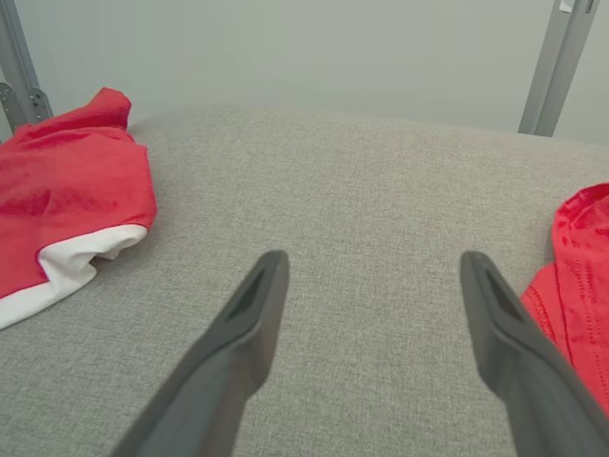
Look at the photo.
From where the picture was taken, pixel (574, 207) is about eleven inches away.
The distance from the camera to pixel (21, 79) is thirty-six inches.
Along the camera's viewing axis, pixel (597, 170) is fifteen inches out.
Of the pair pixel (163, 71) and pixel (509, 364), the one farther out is pixel (163, 71).
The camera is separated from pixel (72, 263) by ten inches.
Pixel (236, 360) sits three inches from the camera.
